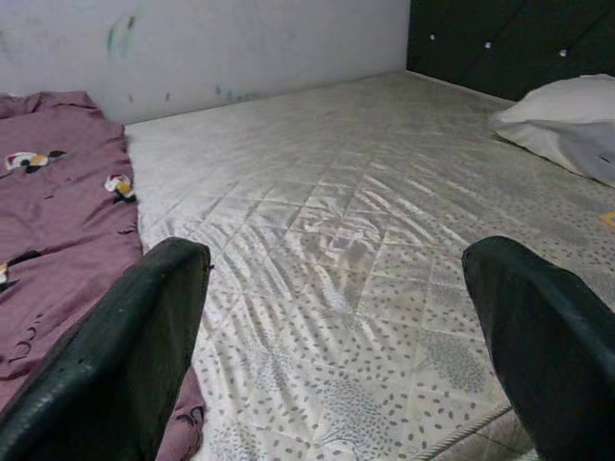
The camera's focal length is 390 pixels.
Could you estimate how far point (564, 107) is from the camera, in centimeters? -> 90.7 cm
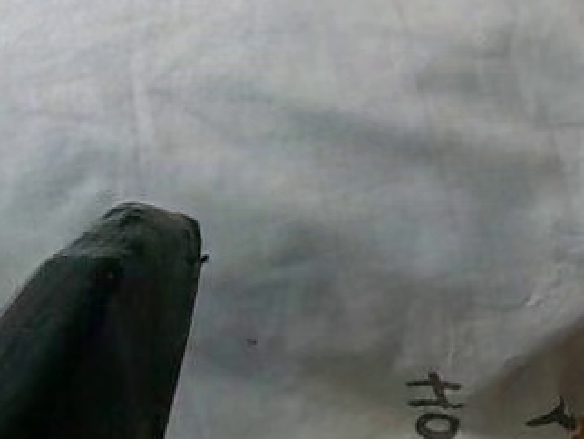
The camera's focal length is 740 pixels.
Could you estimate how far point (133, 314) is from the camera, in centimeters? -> 8.1 cm
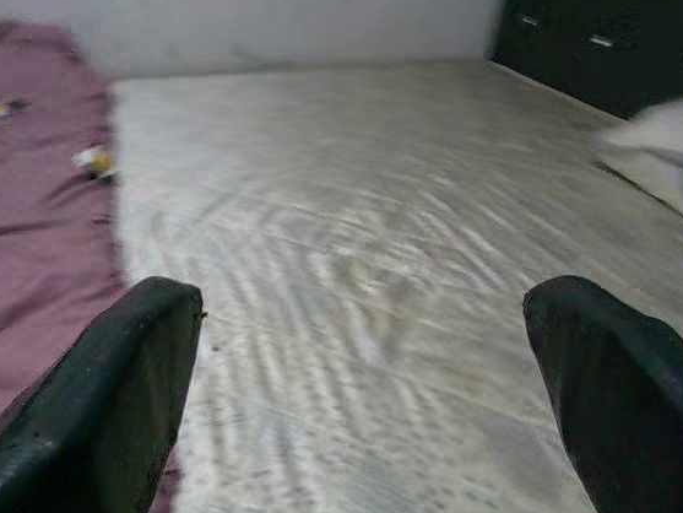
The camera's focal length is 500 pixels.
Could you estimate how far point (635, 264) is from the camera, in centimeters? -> 76.1 cm
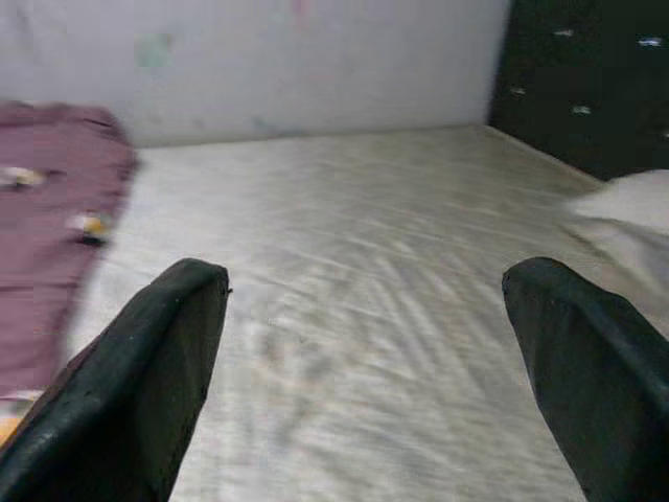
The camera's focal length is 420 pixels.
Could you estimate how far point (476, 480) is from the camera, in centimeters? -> 45.0 cm
